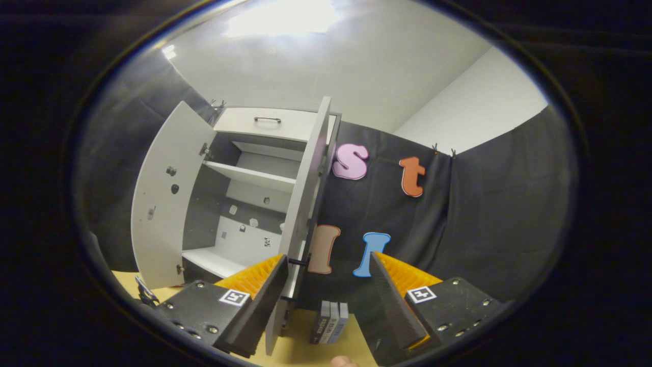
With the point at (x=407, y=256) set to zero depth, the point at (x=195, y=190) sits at -18.5 centimeters.
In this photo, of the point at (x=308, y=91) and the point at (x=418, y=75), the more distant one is the point at (x=308, y=91).
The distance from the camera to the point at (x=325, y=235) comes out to 77.9 centimeters.
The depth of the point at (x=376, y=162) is 86.2 centimeters.
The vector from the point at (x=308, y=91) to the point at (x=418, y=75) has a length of 123.9 centimeters.
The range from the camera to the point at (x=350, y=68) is 123.3 centimeters.
